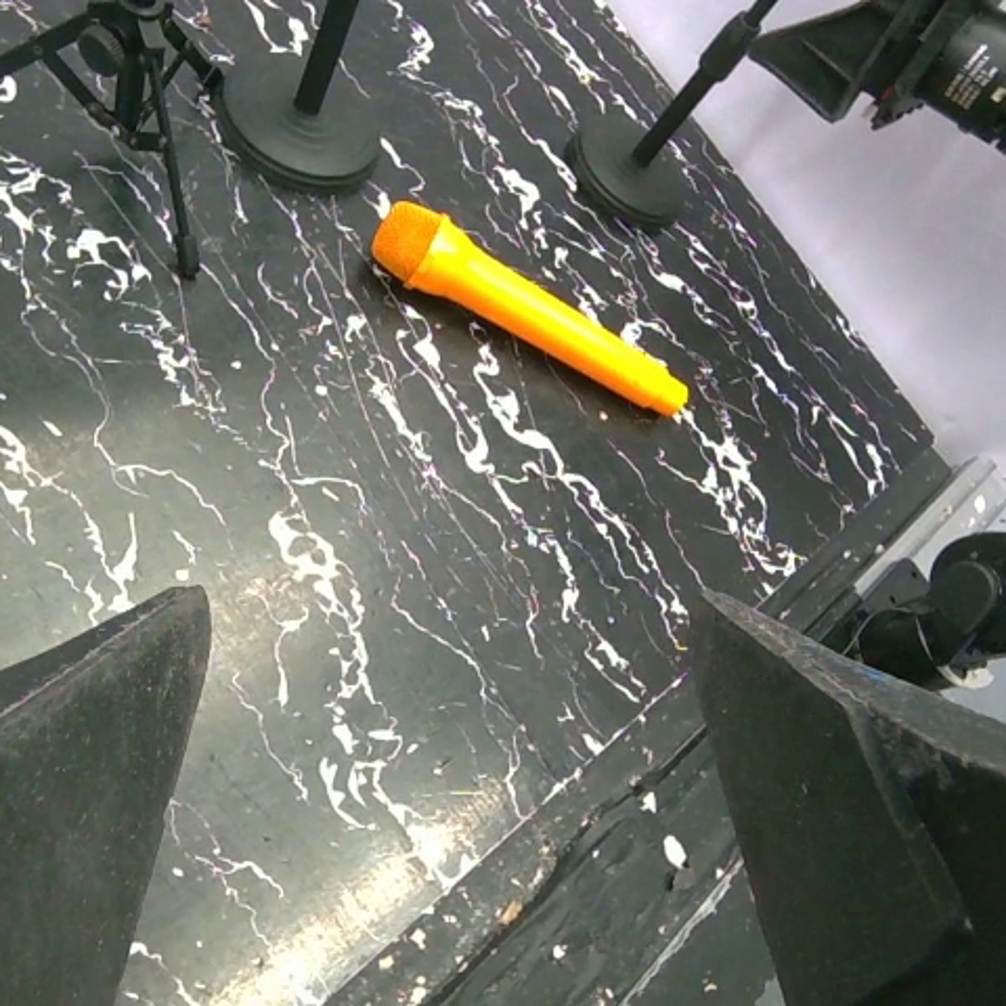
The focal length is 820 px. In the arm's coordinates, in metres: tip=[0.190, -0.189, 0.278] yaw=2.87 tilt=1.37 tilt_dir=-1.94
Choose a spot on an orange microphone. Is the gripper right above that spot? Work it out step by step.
Orange microphone: pixel (420, 246)
Spot straight below the gripper: (191, 797)
Offset right in the picture ≈ 0.077 m
Offset up in the picture ≈ 0.314 m
Picture right, in the arm's axes = (cos(yaw), sin(yaw)) = (cos(2.87), sin(2.87)) = (-0.963, 0.268)
Picture up, in the arm's axes = (-sin(yaw), cos(yaw)) = (-0.268, -0.963)
Move = offset right × picture right + offset up × picture up = 0.077 × (-0.963, 0.268) + 0.314 × (-0.268, -0.963) = (-0.158, -0.282) m
Goal = tip + move = (0.190, -0.189) + (-0.158, -0.282) = (0.032, -0.471) m
Length of the move = √((-0.158)² + (-0.282)²) = 0.323 m
Lined up (within 0.02 m)? 0.323 ≥ 0.02, so no
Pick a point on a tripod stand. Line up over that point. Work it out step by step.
Tripod stand: pixel (122, 36)
Spot straight below the gripper: (191, 797)
Offset right in the picture ≈ -0.102 m
Offset up in the picture ≈ 0.335 m
Picture right, in the arm's axes = (cos(yaw), sin(yaw)) = (cos(2.87), sin(2.87)) = (-0.963, 0.268)
Picture up, in the arm's axes = (-sin(yaw), cos(yaw)) = (-0.268, -0.963)
Move = offset right × picture right + offset up × picture up = -0.102 × (-0.963, 0.268) + 0.335 × (-0.268, -0.963) = (0.008, -0.350) m
Goal = tip + move = (0.190, -0.189) + (0.008, -0.350) = (0.198, -0.539) m
Length of the move = √(0.008² + (-0.350)²) = 0.350 m
Lined up before the move (within 0.02 m)? 0.350 ≥ 0.02, so no
